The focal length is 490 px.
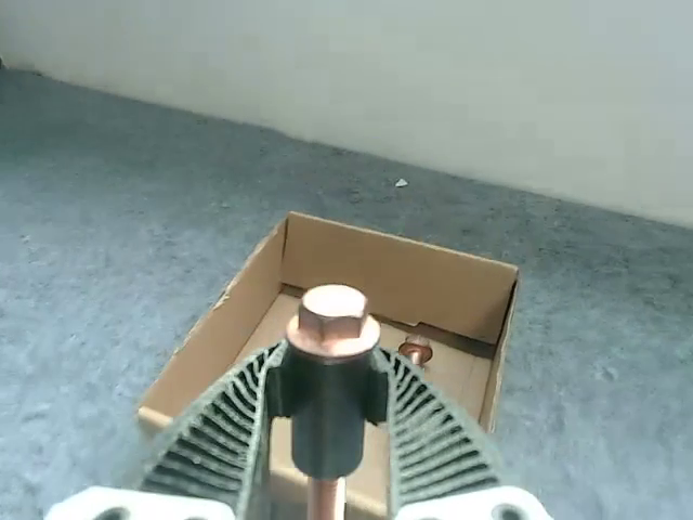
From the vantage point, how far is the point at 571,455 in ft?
0.841

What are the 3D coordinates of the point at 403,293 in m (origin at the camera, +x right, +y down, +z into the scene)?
(0.028, 0.021, 0.307)

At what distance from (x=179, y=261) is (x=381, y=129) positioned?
0.698 feet

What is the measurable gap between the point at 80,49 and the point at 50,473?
0.470 m

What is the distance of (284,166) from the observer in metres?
0.453

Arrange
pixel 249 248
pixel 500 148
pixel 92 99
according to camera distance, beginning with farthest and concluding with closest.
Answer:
pixel 92 99 > pixel 500 148 > pixel 249 248

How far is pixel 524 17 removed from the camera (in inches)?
13.53

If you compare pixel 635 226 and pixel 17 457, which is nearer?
pixel 17 457

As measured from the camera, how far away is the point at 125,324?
0.322 meters

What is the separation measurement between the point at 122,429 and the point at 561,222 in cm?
34.0

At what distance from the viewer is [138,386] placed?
0.288 meters

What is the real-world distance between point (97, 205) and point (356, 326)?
379mm

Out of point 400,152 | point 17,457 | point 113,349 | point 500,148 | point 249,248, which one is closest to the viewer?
point 17,457

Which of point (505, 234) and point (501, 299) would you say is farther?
point (505, 234)

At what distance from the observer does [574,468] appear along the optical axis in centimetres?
25.2

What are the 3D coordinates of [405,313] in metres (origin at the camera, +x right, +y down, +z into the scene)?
(0.030, 0.034, 0.311)

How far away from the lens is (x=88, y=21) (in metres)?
0.508

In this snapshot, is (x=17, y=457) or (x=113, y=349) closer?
(x=17, y=457)

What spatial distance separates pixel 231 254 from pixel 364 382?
276mm

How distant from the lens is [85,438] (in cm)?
26.6

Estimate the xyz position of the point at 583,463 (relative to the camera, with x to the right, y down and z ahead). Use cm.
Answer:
(11.6, 10.5, 25.3)

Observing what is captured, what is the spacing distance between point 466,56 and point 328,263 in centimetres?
19.8

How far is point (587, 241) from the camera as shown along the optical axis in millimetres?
377
